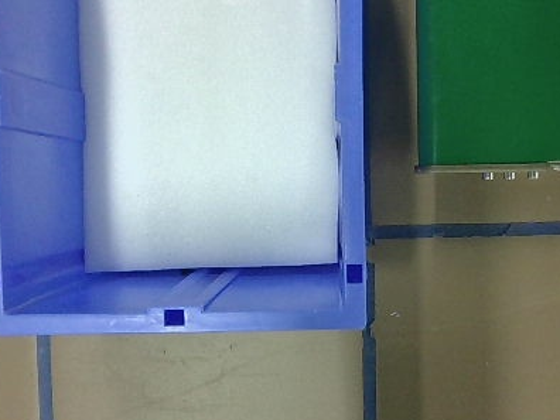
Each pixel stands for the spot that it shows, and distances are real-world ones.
straight-line distance pixel (64, 6) to pixel (468, 161) - 27.8 centimetres
pixel (464, 392) distance from lens - 47.5 centimetres
measured distance pixel (153, 417) to pixel (183, 252) - 13.5 centimetres
